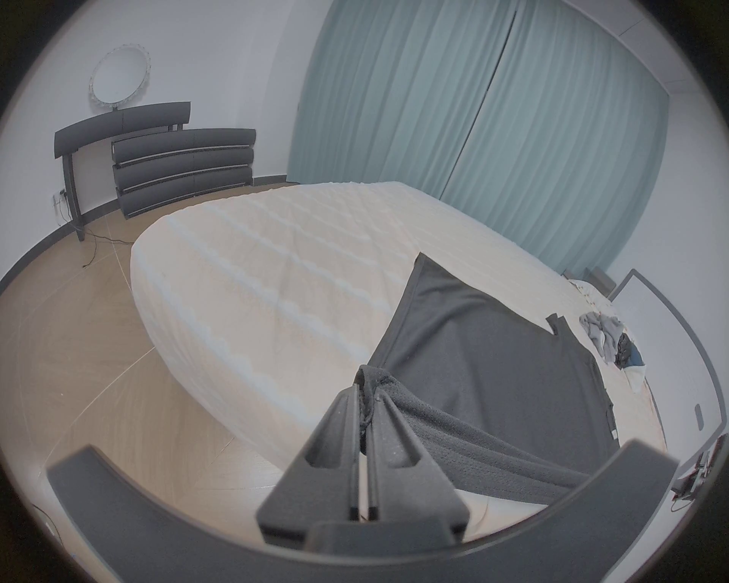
dist the point at (448,252) to the point at (390,146) in inches? No need to be exact. about 59 inches
The point at (507,397) vs the point at (475,194), which is nearer the lens? the point at (507,397)
Guess how far the point at (232,289) is from the lens. (Unit: inches) No need to be exact. about 8 inches
If I'm looking through this camera, how far away is the point at (448,252) in inches? No need to be exact. about 18 inches
Give the range difference of the point at (390,146) relative to the point at (366,242). (Unit: inches) No need to be exact. about 42 inches
Give me the range from the camera to the point at (352,360). (Unit: inches) No need to be exact. about 7 inches
